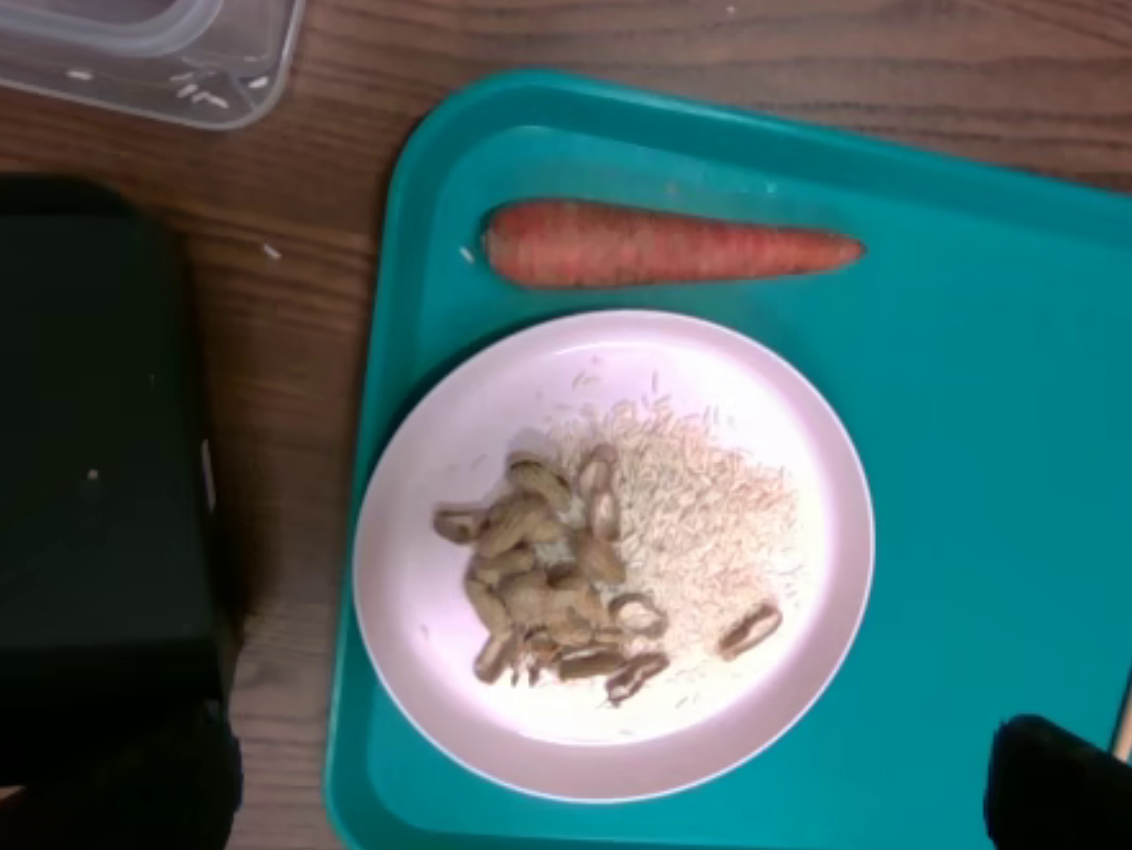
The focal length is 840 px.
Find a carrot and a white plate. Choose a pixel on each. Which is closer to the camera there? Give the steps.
Carrot: pixel (558, 242), depth ≈ 25.9 cm
White plate: pixel (548, 745), depth ≈ 32.3 cm
Depths: 25.9 < 32.3
Closer to the camera: carrot
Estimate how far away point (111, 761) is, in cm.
7.5
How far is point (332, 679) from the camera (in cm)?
30.1
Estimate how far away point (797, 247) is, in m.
0.280
